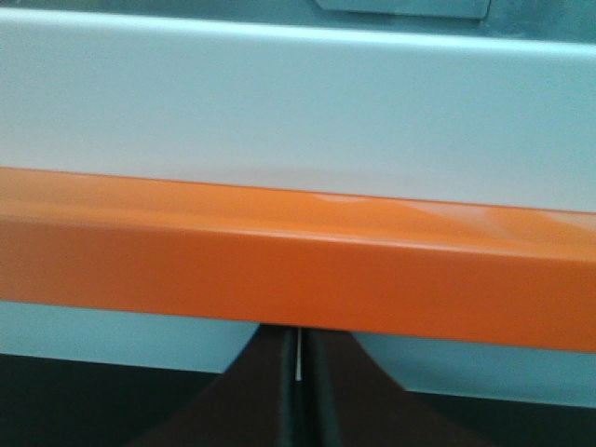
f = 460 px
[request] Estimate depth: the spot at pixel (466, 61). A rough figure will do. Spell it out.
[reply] Nine centimetres.
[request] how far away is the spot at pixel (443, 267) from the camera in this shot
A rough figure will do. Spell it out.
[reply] Nine centimetres.
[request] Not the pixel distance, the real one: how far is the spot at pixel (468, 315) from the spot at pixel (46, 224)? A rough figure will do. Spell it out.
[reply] Eight centimetres.
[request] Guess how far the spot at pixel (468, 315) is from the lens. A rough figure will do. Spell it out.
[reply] Nine centimetres.
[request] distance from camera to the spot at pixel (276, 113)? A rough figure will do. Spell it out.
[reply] Ten centimetres.
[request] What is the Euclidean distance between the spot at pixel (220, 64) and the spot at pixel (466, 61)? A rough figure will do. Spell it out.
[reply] Five centimetres.
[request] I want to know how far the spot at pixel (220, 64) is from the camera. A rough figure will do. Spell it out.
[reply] Ten centimetres.
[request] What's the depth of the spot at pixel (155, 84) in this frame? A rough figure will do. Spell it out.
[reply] Ten centimetres.
